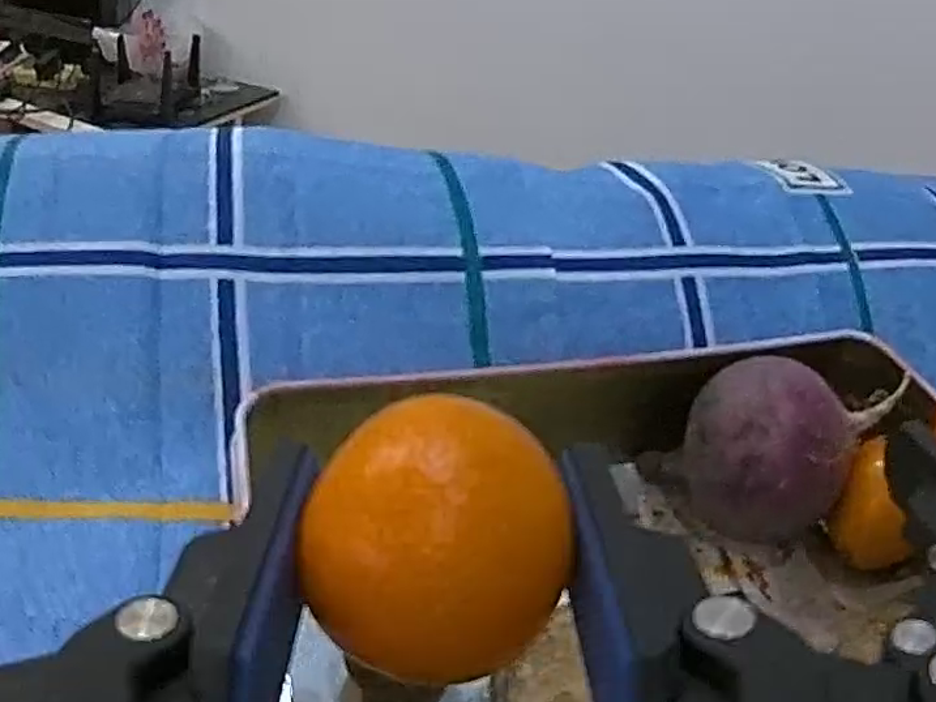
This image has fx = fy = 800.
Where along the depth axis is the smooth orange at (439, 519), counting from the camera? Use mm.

91mm

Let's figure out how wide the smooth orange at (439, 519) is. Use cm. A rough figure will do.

3cm

